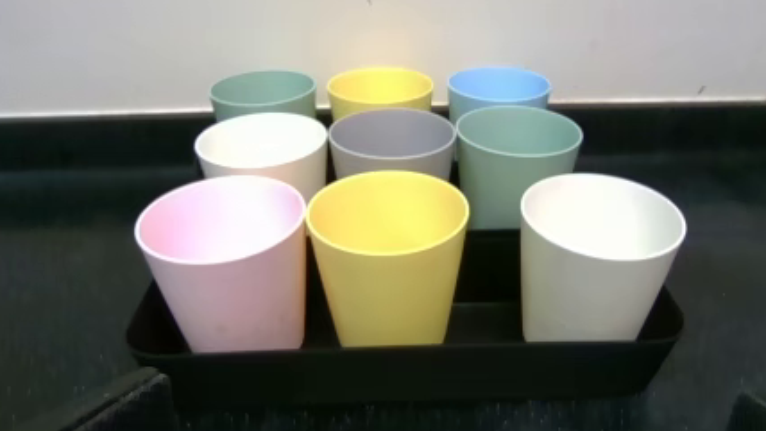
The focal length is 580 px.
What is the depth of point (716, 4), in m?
0.464
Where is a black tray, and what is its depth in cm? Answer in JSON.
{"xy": [485, 367], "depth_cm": 27.3}
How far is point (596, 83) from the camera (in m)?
0.487
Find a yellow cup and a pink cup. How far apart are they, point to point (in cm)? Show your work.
Yellow cup: at (385, 215), depth ≈ 31.1 cm
Pink cup: at (219, 233), depth ≈ 29.6 cm
Offset across the image ≈ 8.5 cm
Depth offset = 31.1 - 29.6 = 1.5 cm
Straight-line distance = √(offset across the image² + depth offset²) = √(8.5² + 1.5²) = 8.6 cm
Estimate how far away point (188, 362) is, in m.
0.262
